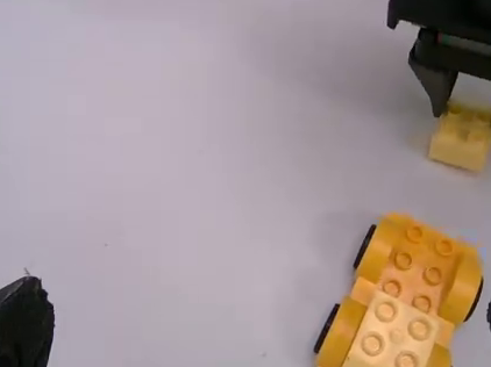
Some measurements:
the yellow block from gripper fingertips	0.211 m.
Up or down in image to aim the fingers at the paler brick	Down.
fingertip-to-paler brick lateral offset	Right: 0.052 m.
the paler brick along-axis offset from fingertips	0.067 m.
